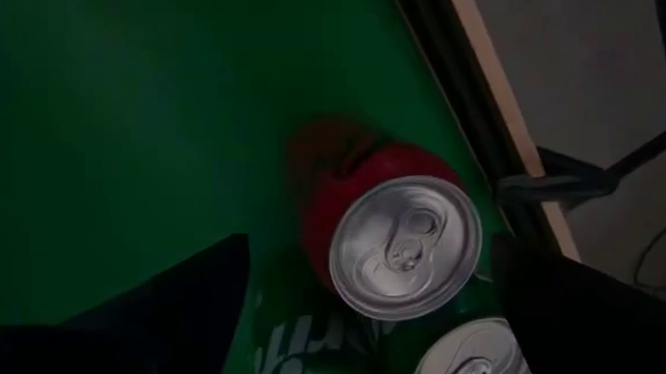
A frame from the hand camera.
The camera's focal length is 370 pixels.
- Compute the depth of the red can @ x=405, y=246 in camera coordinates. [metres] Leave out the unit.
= 0.127
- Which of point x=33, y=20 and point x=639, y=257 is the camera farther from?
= point x=639, y=257
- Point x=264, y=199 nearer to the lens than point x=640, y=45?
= yes
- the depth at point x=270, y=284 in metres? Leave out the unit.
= 0.226
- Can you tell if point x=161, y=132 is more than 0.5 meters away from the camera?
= no
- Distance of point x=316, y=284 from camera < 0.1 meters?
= no
